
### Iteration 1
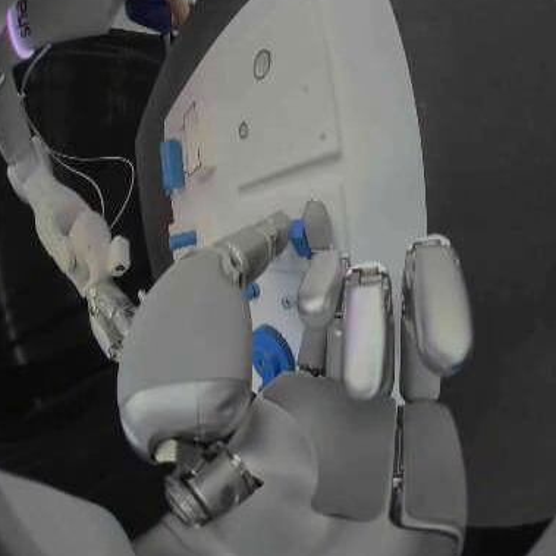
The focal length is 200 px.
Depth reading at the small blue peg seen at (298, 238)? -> 13 cm.

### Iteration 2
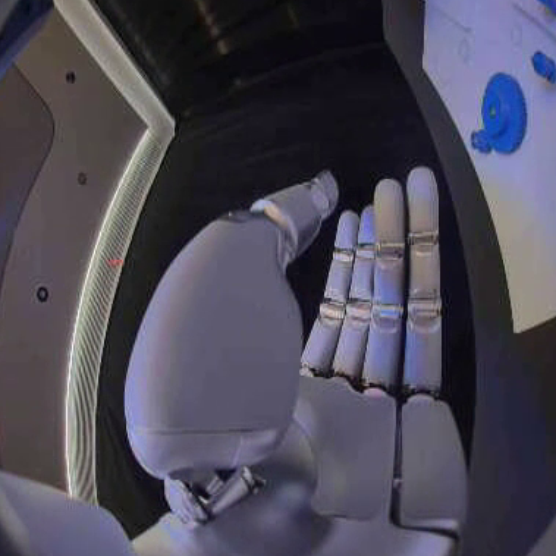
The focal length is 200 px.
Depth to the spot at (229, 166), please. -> 100 cm.
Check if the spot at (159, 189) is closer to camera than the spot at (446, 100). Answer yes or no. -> No.
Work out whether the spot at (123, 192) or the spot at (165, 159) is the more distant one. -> The spot at (165, 159).

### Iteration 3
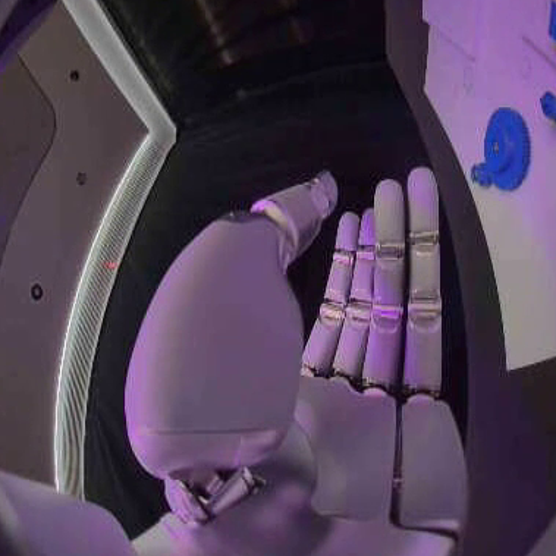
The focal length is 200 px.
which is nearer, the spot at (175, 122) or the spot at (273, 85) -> The spot at (273, 85).
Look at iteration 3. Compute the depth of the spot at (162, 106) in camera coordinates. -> 129 cm.
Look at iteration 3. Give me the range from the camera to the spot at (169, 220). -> 115 cm.
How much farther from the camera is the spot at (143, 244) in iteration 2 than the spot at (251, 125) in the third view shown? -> 17 cm.
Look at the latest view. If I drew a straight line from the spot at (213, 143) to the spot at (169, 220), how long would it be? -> 52 cm.
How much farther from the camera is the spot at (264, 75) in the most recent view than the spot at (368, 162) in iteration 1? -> 98 cm.
